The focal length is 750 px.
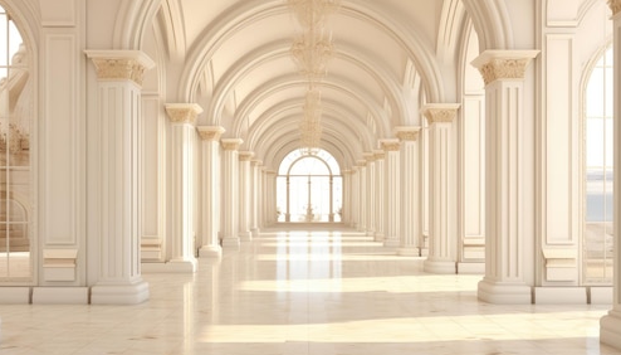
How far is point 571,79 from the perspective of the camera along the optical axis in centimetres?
1023

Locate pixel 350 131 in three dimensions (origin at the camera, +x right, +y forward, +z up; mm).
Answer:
(1996, 37951, 2311)

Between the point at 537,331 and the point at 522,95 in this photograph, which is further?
the point at 522,95

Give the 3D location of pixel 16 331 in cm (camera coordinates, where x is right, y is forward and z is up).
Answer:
(-305, 775, -160)

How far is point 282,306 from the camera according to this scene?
9790 mm

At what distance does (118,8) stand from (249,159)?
2152 cm

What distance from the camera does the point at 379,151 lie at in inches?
1086

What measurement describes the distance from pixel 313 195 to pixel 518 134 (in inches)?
1784

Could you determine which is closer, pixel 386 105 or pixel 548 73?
pixel 548 73

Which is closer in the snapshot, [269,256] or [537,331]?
[537,331]

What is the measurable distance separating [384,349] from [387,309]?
9.39 ft

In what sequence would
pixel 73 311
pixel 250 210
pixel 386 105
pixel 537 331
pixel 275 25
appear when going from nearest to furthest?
pixel 537 331, pixel 73 311, pixel 275 25, pixel 386 105, pixel 250 210

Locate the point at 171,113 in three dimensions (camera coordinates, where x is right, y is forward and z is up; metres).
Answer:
(-2.79, 15.10, 1.27)

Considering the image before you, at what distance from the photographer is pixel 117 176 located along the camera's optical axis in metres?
10.1

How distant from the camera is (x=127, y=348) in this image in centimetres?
685

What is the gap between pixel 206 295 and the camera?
1109 centimetres

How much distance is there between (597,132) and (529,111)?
3.26 ft

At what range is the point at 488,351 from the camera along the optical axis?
6.68 metres

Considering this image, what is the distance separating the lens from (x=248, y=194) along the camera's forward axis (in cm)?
3157

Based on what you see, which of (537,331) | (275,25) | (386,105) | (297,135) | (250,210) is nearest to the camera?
(537,331)

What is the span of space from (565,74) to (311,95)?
11.1 meters

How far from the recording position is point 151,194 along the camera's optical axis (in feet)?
47.5

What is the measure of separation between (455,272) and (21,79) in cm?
858
